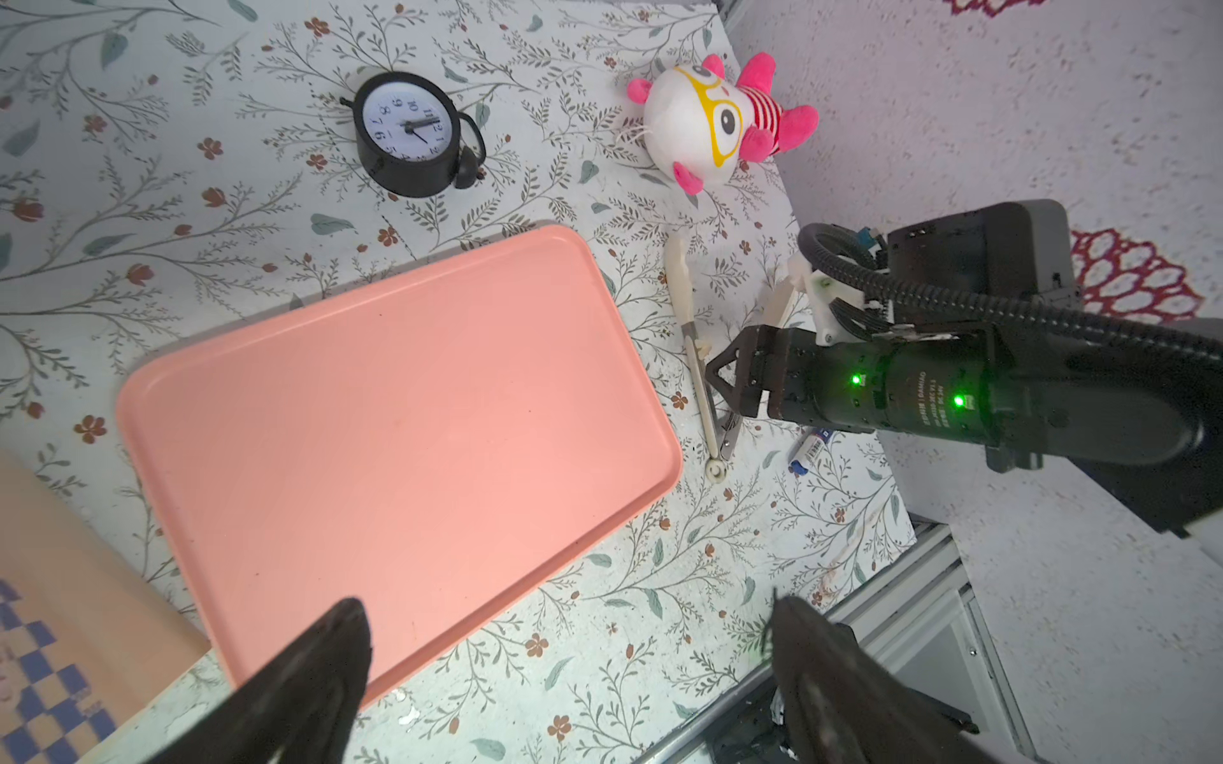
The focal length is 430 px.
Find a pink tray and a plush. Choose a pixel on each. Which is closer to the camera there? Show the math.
Pink tray: pixel (409, 441), depth ≈ 34.7 cm
Plush: pixel (711, 123), depth ≈ 41.8 cm
Comparison: 34.7 < 41.8
Answer: pink tray
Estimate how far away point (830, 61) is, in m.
0.53
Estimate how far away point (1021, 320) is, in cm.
19.2
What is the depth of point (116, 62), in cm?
32.8
